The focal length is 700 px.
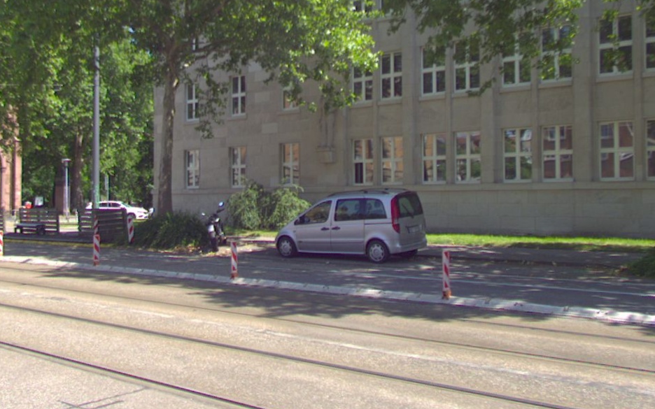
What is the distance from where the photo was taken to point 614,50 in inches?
990

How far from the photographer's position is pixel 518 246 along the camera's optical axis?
70.1ft

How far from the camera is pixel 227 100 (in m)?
28.4

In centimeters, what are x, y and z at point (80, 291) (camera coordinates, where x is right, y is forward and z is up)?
(-418, 1145, -145)

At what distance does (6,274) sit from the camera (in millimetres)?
14004

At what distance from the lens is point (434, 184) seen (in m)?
28.9

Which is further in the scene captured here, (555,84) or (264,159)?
(264,159)

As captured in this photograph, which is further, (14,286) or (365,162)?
(365,162)

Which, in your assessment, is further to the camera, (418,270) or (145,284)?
(418,270)

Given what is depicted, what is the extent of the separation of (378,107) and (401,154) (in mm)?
6045

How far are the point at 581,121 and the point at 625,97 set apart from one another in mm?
1499

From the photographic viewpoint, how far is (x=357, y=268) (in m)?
17.8

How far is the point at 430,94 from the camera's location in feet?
94.6

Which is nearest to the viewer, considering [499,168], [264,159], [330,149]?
[499,168]

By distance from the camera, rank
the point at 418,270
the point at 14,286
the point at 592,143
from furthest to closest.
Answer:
the point at 592,143 > the point at 418,270 > the point at 14,286

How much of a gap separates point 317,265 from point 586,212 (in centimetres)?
1119

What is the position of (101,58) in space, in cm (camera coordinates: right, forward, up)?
(-930, 2765, 585)

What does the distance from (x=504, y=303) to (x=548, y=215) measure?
16023 millimetres

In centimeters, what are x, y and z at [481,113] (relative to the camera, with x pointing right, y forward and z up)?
(572, 2742, 337)

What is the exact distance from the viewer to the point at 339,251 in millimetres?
18536

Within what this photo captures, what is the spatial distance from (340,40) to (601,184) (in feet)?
32.9

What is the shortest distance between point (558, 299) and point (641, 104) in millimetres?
15440

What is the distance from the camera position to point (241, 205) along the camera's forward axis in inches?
1184
